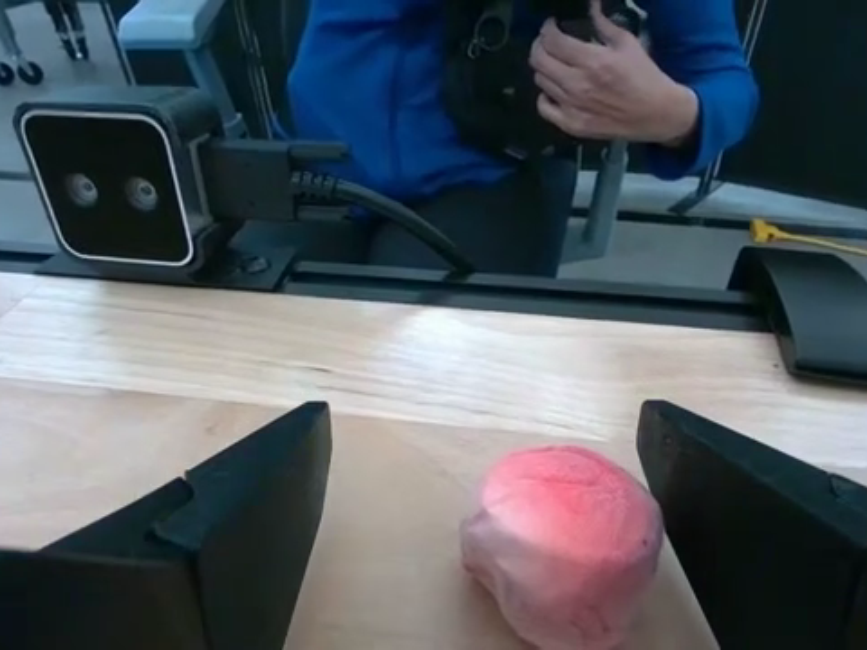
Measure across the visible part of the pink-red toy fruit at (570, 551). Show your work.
Physical size ≈ 2.6 cm
Edge pixels: (479, 506), (645, 589)
Size in the image = sqrt((645 - 479)^2 + (589 - 506)^2) = 186 px
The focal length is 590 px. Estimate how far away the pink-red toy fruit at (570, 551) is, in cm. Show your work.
Distance from the camera = focal length * physical size / size in the image = 590 * 2.6 / 186 = 8.2 cm
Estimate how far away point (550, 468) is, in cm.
9.1
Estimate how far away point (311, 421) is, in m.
0.096
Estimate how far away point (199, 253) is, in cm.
16.6
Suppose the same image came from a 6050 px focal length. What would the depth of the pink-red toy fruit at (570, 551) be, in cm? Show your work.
Distance from the camera = focal length * physical size / size in the image = 6050 * 2.6 / 186 = 84.6 cm
